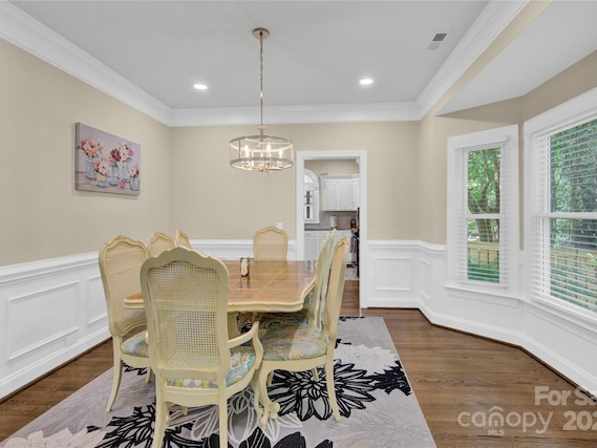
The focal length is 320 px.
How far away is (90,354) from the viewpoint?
3.07 m

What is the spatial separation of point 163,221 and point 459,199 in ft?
12.4

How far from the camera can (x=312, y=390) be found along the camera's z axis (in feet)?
7.59

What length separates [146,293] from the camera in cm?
152

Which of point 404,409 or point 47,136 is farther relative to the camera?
point 47,136

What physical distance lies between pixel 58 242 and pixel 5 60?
1395 mm

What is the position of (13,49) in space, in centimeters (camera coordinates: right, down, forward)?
(-207, -127, 242)

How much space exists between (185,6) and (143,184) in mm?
2315

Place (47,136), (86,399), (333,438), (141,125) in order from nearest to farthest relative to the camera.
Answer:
(333,438) < (86,399) < (47,136) < (141,125)

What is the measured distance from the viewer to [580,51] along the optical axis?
220 cm

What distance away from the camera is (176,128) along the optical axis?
183 inches

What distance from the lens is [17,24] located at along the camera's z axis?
2415mm

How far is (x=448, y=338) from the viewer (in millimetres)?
3270

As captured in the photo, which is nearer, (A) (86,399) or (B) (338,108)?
(A) (86,399)

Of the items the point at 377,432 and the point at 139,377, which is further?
the point at 139,377

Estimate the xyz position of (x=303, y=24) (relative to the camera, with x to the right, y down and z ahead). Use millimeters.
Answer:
(43, -1537, 2504)

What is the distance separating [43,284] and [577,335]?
13.5ft

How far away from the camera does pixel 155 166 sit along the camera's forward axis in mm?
4341

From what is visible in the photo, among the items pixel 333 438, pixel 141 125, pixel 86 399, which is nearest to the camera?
pixel 333 438

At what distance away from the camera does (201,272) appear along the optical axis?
147 centimetres

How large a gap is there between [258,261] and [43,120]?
7.20 ft

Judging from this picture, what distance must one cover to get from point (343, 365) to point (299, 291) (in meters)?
1.04

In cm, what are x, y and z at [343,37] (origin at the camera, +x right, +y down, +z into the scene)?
(37, -154, 266)
